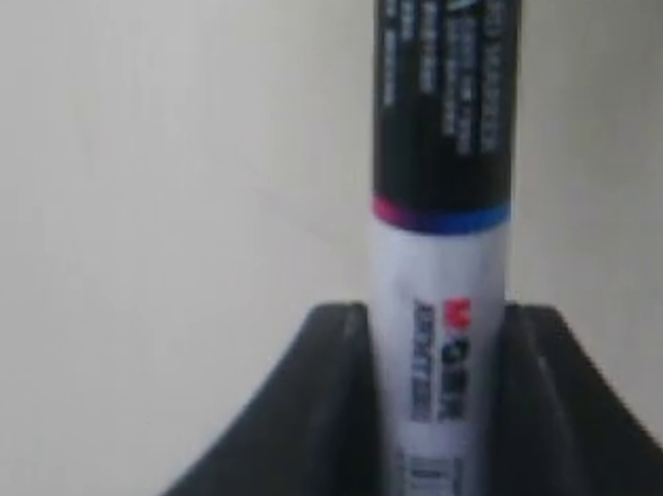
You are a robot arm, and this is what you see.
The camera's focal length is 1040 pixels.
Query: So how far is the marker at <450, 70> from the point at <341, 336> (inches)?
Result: About 1.2 in
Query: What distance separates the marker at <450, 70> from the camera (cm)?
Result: About 9.0 cm
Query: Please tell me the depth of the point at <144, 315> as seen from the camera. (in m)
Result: About 0.216 m
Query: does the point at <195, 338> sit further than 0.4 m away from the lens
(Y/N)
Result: N
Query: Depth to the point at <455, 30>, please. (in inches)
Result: About 3.5 in
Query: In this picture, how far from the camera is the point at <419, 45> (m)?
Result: About 0.089 m
